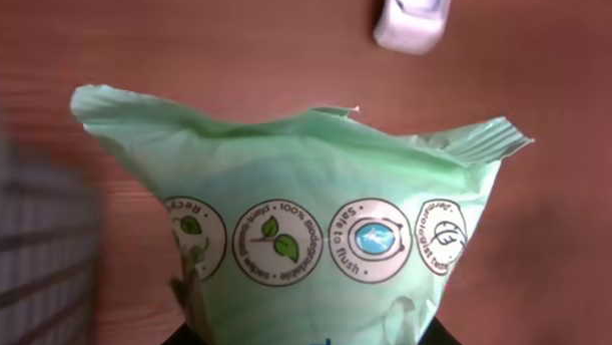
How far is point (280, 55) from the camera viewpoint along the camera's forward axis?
1.638ft

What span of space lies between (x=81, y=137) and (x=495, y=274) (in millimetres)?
655

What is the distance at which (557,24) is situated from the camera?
0.62 metres

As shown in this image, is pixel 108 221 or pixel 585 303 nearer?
pixel 108 221

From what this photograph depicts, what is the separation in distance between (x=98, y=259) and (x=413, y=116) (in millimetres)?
502

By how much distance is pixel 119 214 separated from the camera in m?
0.43

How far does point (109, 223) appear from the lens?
16.73 inches

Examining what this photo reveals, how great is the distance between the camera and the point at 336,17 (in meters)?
0.53

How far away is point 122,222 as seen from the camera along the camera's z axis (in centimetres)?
42.8

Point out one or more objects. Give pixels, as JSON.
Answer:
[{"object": "pack", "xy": [308, 236]}]

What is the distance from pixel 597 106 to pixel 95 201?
0.87m

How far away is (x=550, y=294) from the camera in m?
0.55

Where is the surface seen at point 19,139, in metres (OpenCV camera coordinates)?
(-0.366, -0.042, 0.415)

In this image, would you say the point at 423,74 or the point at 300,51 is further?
the point at 423,74

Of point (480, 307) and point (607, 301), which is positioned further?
point (607, 301)

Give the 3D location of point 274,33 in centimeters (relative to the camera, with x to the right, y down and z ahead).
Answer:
(-4.8, -21.3, 50.2)

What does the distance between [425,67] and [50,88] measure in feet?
1.82

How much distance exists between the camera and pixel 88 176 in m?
0.43
